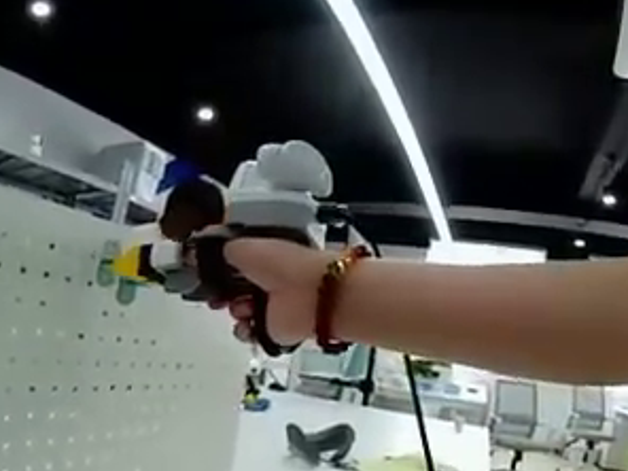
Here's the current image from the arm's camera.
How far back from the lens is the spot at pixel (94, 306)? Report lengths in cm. 39.5cm
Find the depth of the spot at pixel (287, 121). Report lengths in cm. 414.3cm
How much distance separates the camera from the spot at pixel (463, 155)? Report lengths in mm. 4293mm
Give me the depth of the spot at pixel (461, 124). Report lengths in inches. 148.2in
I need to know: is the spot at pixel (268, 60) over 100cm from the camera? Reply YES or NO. YES
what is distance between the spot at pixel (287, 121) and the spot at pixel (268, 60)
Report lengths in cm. 95.0cm
